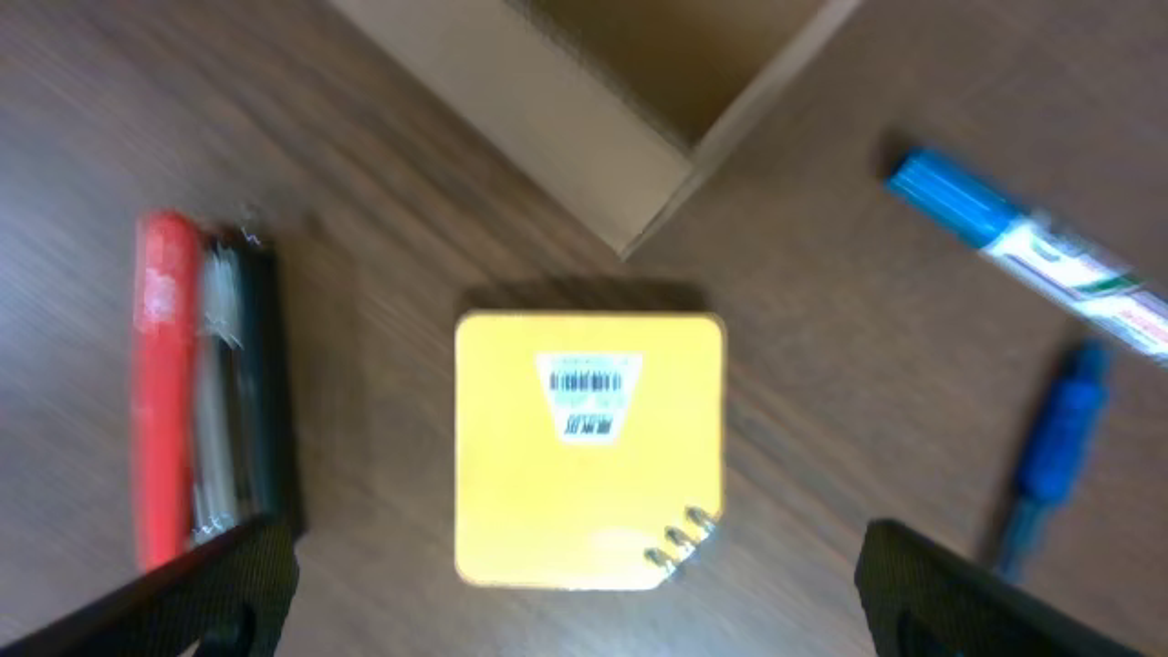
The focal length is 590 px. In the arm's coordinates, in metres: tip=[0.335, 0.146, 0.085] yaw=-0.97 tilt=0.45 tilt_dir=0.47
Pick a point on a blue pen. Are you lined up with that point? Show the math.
Blue pen: pixel (1055, 448)
Where the gripper would land: (562, 450)
Error right in the image: about 0.157 m
Error up in the image: about -0.001 m
Image right, in the arm's axes = (cos(yaw), sin(yaw)) = (cos(-0.97), sin(-0.97)) = (0.565, -0.825)
Image up, in the arm's axes = (-sin(yaw), cos(yaw)) = (0.825, 0.565)
Move = error right * image right + error up * image up = 0.157 * (0.565, -0.825) + (-0.001) * (0.825, 0.565) = (0.088, -0.130) m
New position = tip + move = (0.335, 0.146) + (0.088, -0.130) = (0.423, 0.016) m
Length of the move = sqrt(0.088^2 + (-0.130)^2) = 0.157 m
Lined up (within 0.02 m)? 0.157 >= 0.02, so no
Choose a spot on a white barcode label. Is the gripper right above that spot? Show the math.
White barcode label: pixel (586, 380)
Where the gripper would land: (562, 450)
Error right in the image: about 0.007 m
Error up in the image: about 0.021 m
Image right, in the arm's axes = (cos(yaw), sin(yaw)) = (cos(-0.97), sin(-0.97)) = (0.565, -0.825)
Image up, in the arm's axes = (-sin(yaw), cos(yaw)) = (0.825, 0.565)
Move = error right * image right + error up * image up = 0.007 * (0.565, -0.825) + 0.021 * (0.825, 0.565) = (0.021, 0.006) m
New position = tip + move = (0.335, 0.146) + (0.021, 0.006) = (0.356, 0.152) m
Length of the move = sqrt(0.021^2 + 0.006^2) = 0.022 m
Lined up (within 0.02 m)? 0.022 >= 0.02, so no
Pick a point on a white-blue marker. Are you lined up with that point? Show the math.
White-blue marker: pixel (1048, 256)
Where the gripper would land: (562, 450)
Error right in the image: about 0.150 m
Error up in the image: about 0.060 m
Image right, in the arm's axes = (cos(yaw), sin(yaw)) = (cos(-0.97), sin(-0.97)) = (0.565, -0.825)
Image up, in the arm's axes = (-sin(yaw), cos(yaw)) = (0.825, 0.565)
Move = error right * image right + error up * image up = 0.150 * (0.565, -0.825) + 0.060 * (0.825, 0.565) = (0.134, -0.090) m
New position = tip + move = (0.335, 0.146) + (0.134, -0.090) = (0.469, 0.056) m
Length of the move = sqrt(0.134^2 + (-0.090)^2) = 0.161 m
Lined up (within 0.02 m)? 0.161 >= 0.02, so no
